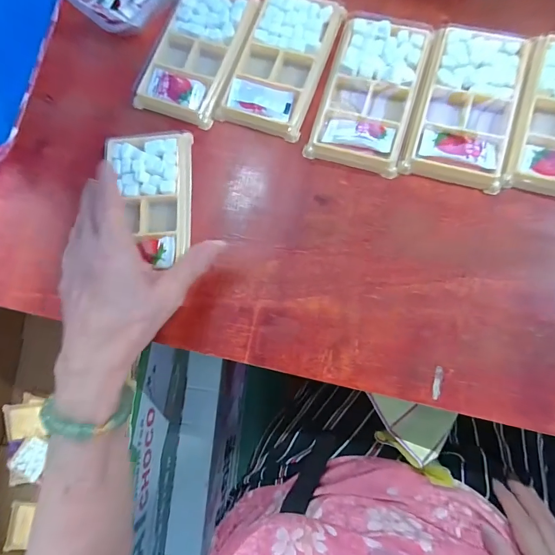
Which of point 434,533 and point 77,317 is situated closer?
point 77,317

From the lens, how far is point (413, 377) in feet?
0.892

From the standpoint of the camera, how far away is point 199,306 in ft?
0.979

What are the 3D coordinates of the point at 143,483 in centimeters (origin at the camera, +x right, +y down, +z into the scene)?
(-18.5, 28.4, 49.0)

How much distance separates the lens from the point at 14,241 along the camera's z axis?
327mm

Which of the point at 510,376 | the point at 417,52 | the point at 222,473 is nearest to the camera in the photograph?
the point at 510,376

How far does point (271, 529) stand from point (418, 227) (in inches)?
10.67

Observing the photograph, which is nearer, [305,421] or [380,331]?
[380,331]

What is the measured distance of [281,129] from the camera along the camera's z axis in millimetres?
313

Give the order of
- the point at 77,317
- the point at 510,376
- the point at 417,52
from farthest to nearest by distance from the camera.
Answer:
the point at 417,52 → the point at 510,376 → the point at 77,317

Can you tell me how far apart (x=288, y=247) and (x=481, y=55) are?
0.229 metres

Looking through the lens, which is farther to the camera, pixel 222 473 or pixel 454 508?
pixel 222 473

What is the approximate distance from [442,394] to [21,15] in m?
0.502

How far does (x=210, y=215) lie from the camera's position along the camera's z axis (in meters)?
0.313

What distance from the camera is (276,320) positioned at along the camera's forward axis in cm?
29.0

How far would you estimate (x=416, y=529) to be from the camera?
1.011 ft

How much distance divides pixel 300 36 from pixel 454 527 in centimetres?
47.1

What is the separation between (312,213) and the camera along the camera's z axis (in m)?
0.305

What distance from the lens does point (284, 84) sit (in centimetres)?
31.8

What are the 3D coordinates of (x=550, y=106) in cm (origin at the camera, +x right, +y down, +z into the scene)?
(22.2, -13.8, 28.8)

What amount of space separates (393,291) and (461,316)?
2.11 inches

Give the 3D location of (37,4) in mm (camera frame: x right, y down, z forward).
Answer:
(-234, -267, 346)

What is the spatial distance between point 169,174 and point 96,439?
0.697ft
